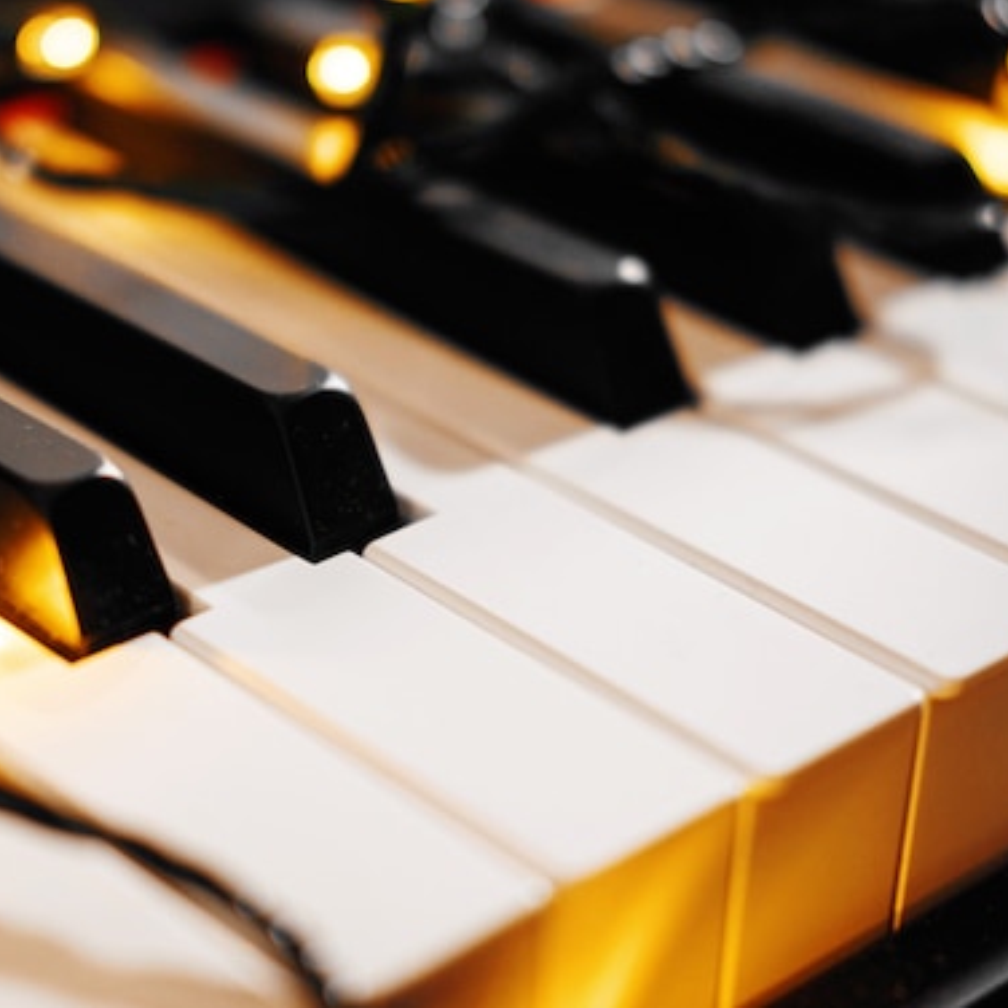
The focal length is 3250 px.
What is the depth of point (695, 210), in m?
0.40
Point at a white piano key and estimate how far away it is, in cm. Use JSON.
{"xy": [765, 516], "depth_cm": 34.2}
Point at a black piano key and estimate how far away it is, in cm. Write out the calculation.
Location: (430, 256)
Opposite edges: (87, 89), (693, 395)
Span in the image = sqrt((693 - 87)**2 + (395 - 89)**2) = 679 px
Real span ~ 7.9 cm
Depth = focal length * real span / span in the image = 3250 * 7.9 / 679 = 37.8 cm
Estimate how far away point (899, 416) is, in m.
0.36
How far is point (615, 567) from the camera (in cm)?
33.2
